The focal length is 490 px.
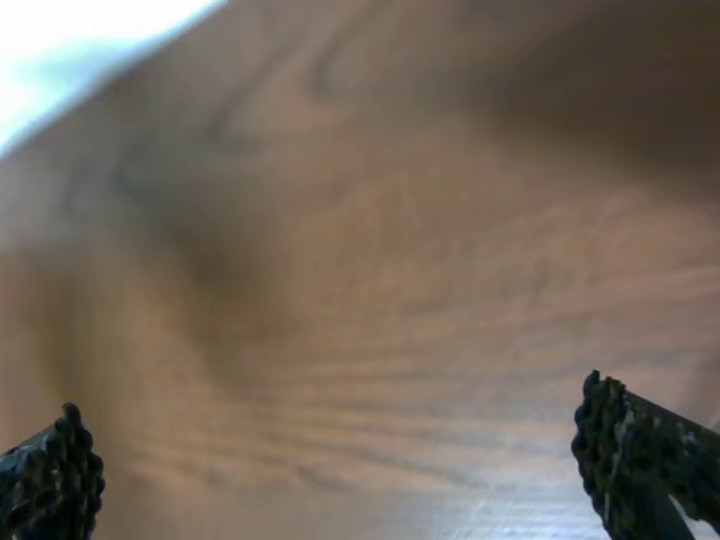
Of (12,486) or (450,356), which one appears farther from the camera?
(450,356)

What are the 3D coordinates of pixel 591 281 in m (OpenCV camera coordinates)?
(0.104, 0.005, 0.228)

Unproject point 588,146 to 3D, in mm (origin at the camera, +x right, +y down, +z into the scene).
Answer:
(105, -57, 233)

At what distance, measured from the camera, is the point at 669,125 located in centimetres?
21.9

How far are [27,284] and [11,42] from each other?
22.4 centimetres

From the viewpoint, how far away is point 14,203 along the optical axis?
0.48m

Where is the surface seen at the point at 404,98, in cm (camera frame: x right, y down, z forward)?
(2.5, -9.7, 27.8)

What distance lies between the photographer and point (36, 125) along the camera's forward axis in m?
0.47

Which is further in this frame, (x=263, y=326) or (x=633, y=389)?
(x=263, y=326)

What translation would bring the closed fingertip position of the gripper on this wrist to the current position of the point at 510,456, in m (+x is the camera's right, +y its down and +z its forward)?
(0.079, 0.055, 0.143)

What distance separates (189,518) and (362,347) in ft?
0.60

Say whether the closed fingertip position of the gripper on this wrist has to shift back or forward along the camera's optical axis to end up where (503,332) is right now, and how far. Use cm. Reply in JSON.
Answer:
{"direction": "forward", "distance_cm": 14.9}

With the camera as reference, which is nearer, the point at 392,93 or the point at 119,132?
the point at 392,93

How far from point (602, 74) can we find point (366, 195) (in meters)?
0.13

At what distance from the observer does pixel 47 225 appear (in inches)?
17.59

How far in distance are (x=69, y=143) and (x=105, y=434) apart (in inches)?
10.64

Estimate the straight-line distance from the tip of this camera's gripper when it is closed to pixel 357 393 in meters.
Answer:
0.19

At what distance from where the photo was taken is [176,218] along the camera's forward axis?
36.0cm

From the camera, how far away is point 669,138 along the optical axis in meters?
0.22

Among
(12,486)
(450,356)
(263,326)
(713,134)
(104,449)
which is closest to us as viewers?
(12,486)

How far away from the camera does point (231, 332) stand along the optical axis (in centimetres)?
32.5

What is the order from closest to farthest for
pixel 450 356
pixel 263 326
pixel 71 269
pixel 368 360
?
pixel 450 356
pixel 368 360
pixel 263 326
pixel 71 269

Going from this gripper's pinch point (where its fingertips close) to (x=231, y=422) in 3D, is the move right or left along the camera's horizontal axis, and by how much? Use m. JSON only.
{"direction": "left", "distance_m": 0.078}

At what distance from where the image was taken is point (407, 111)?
0.908 ft

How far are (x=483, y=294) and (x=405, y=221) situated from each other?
0.06 m

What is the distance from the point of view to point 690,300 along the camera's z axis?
21.1 centimetres

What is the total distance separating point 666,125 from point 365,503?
23.7 cm
